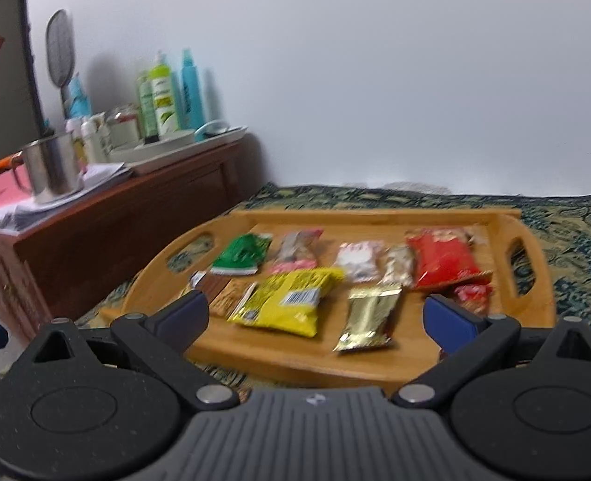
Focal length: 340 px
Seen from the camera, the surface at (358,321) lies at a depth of 236 millimetres.
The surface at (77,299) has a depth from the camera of 391 millimetres.
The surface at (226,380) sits 230 millimetres from the camera.
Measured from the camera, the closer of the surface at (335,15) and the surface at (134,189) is the surface at (134,189).
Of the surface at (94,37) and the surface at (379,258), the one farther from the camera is the surface at (94,37).
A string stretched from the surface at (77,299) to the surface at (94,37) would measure 902 millimetres.
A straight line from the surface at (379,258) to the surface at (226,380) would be 178 millimetres long.
